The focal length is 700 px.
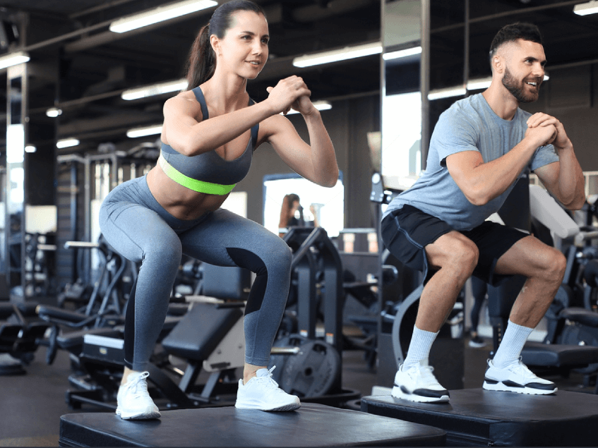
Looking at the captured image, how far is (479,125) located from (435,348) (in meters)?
1.82

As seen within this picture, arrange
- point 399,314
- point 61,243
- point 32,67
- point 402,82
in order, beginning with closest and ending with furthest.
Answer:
point 399,314, point 402,82, point 32,67, point 61,243

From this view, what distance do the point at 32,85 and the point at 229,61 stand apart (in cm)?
758

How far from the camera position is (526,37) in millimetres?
2251

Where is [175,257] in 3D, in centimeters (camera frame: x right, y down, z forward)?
(-32, 9, 181)

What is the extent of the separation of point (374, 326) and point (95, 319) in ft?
7.09

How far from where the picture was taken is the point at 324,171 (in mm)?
1925

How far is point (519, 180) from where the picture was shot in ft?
9.54

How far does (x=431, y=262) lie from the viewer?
2281 millimetres

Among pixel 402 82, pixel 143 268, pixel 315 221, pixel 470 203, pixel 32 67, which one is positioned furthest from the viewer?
pixel 32 67

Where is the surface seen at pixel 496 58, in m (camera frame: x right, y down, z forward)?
(0.65, -0.54, 2.29)

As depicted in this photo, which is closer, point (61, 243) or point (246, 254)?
point (246, 254)

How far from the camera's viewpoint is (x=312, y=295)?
4.25 metres

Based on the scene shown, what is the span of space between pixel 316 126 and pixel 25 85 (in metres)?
7.61

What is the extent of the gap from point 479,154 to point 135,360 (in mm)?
1177

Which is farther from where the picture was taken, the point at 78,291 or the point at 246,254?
the point at 78,291

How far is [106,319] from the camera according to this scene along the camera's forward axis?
16.4 feet

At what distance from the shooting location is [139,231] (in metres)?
1.84

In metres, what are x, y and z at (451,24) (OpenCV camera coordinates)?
(0.89, -1.16, 4.08)

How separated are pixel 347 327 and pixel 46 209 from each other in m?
4.12

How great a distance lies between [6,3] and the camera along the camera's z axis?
864 cm

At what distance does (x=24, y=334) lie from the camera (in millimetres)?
4856

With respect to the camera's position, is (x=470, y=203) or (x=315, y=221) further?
(x=315, y=221)
